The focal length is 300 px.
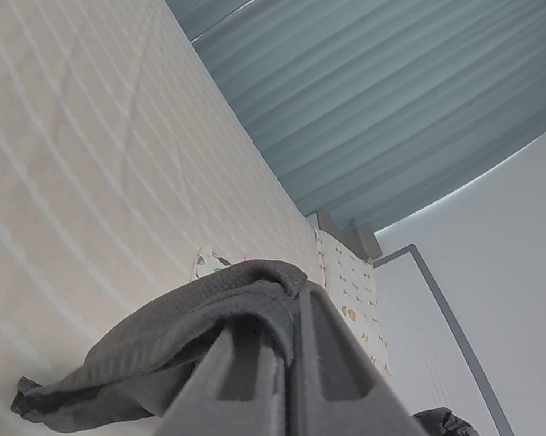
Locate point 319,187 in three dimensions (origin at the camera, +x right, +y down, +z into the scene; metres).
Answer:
(0.300, -0.194, 1.919)

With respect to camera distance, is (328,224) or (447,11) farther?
(328,224)

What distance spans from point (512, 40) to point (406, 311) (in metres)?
1.734

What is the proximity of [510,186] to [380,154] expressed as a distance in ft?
2.846

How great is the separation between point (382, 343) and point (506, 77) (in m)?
1.727

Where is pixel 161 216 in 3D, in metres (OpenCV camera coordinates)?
(-0.231, 0.003, 0.605)

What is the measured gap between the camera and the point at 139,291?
47.9 centimetres

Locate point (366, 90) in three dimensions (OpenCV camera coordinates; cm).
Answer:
(54.9, -72.2, 155.3)

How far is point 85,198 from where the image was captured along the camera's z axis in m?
0.440

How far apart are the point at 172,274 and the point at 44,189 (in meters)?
0.278

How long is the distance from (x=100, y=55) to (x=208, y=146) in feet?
1.470

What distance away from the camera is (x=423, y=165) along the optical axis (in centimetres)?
178.0

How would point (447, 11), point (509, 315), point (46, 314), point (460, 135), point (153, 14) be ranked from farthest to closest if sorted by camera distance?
1. point (460, 135)
2. point (447, 11)
3. point (509, 315)
4. point (153, 14)
5. point (46, 314)

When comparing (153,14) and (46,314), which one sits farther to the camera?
(153,14)

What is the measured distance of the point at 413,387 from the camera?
1100 mm

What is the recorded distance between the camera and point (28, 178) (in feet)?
1.152

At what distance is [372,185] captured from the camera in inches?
74.28

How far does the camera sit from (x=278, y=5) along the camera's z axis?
4.381ft

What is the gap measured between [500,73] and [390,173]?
983mm

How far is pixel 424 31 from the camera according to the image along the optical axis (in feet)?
4.358

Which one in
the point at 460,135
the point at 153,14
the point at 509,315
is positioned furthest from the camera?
the point at 460,135

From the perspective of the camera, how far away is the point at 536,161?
1.474 meters

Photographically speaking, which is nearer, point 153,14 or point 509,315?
point 153,14
